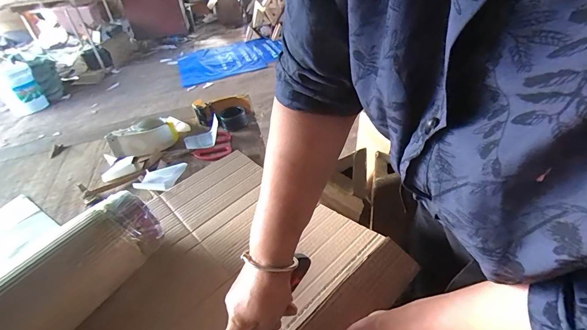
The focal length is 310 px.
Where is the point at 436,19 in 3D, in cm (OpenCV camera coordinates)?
(8.6, -8.7, 18.9)

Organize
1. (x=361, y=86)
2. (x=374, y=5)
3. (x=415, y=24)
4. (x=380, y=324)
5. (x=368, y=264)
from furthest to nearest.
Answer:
1. (x=368, y=264)
2. (x=380, y=324)
3. (x=361, y=86)
4. (x=374, y=5)
5. (x=415, y=24)

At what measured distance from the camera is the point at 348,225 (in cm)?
56.0

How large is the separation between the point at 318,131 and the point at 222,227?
345 mm

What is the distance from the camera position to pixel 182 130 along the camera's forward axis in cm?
90.7

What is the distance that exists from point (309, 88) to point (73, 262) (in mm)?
416

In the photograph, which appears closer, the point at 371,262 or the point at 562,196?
the point at 562,196

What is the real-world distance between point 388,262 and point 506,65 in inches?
15.50

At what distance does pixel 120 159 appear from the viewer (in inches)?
31.61

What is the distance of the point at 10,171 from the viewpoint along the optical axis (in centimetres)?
80.8

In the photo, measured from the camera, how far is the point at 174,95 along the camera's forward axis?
8.655 ft

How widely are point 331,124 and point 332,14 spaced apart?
147mm

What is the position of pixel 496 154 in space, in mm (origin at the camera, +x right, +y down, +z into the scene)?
(109, -6, 168)

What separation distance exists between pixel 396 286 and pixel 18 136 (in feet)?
7.71

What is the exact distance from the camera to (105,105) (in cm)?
245.1

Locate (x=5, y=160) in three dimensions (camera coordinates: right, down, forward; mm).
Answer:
(-771, -12, 843)

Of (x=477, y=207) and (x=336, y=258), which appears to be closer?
(x=477, y=207)

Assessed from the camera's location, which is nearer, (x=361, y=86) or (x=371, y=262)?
(x=361, y=86)

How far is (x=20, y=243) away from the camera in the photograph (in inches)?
24.71

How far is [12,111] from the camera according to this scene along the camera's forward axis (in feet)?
6.79

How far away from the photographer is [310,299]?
0.46 metres

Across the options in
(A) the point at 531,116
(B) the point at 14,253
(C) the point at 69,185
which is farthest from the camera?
(C) the point at 69,185

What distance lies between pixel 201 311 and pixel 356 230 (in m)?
0.28
